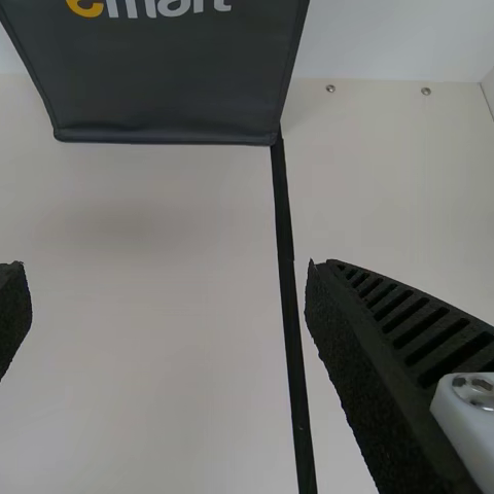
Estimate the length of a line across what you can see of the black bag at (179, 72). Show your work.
Physical span ≈ 28.5 cm
Opposite edges: (30, 72), (290, 72)
Span in the image = 290 - 30 = 260 px
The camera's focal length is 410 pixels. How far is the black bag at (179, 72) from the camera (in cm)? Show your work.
Depth = focal length × physical span / span in the image = 410 × 28.5 / 260 = 44.9 cm
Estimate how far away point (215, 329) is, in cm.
43.3
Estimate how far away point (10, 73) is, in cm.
58.6
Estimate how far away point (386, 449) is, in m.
0.070
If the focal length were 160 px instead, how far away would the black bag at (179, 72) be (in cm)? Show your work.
Depth = focal length × physical span / span in the image = 160 × 28.5 / 260 = 17.5 cm
